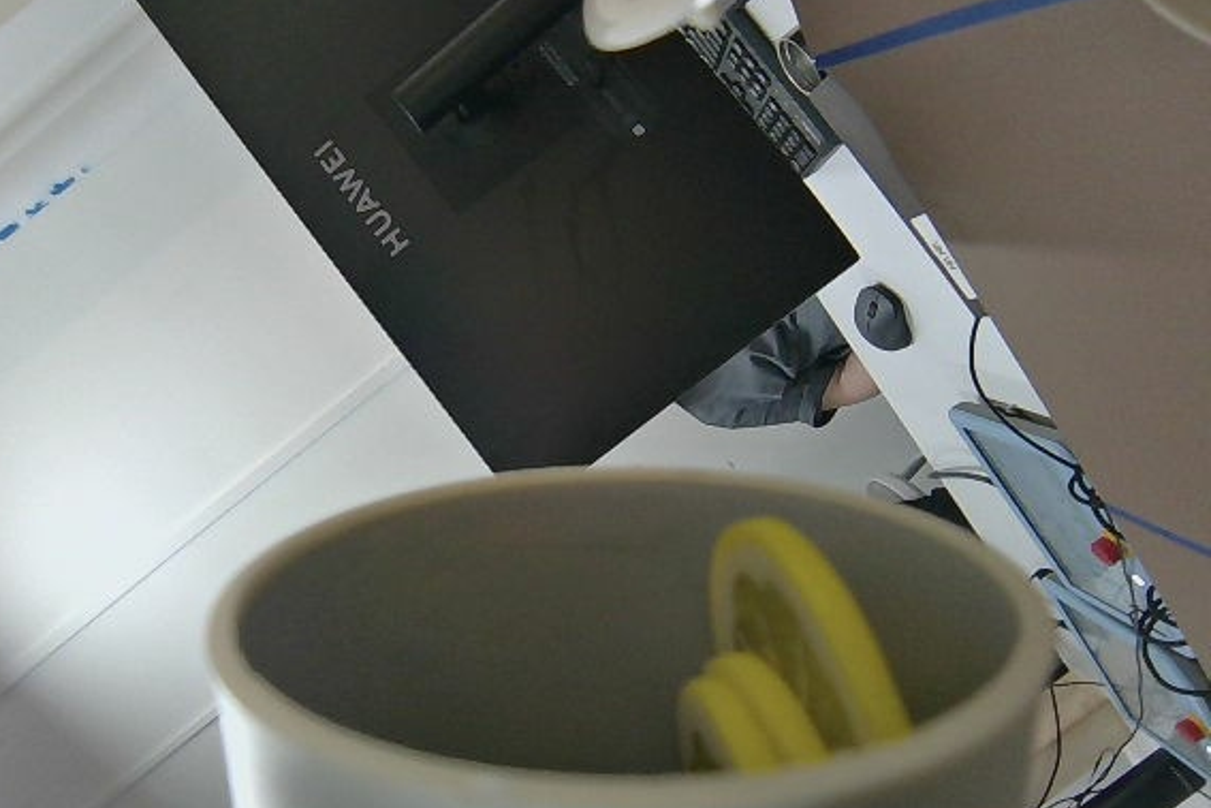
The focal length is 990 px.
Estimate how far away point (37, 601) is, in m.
2.601
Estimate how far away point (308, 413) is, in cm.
258.7
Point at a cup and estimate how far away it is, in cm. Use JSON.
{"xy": [453, 663], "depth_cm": 13.8}
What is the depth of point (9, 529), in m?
2.552
